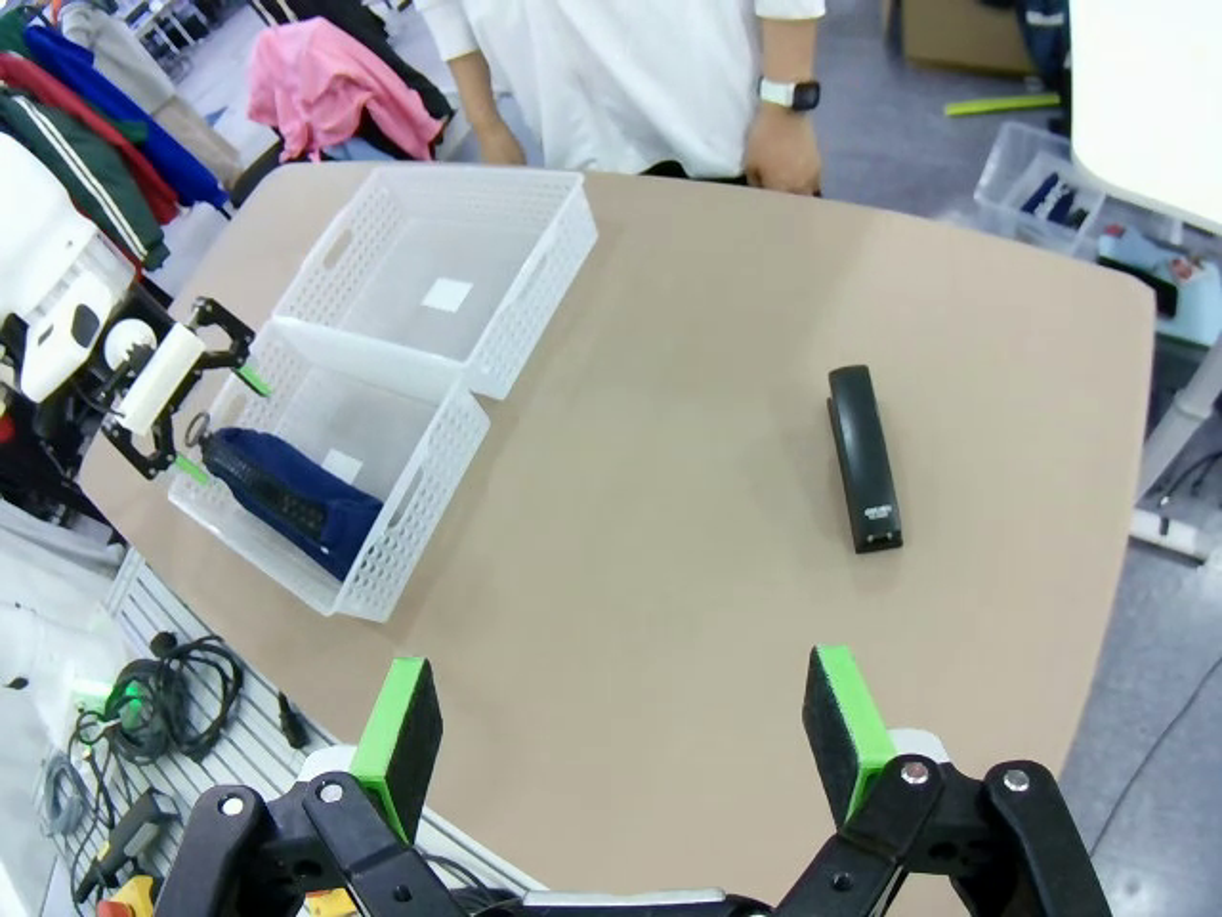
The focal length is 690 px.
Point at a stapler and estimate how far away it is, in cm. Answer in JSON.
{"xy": [863, 461], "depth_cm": 41.9}
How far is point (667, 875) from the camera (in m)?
0.392
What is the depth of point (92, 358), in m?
0.378
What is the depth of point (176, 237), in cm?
284.7
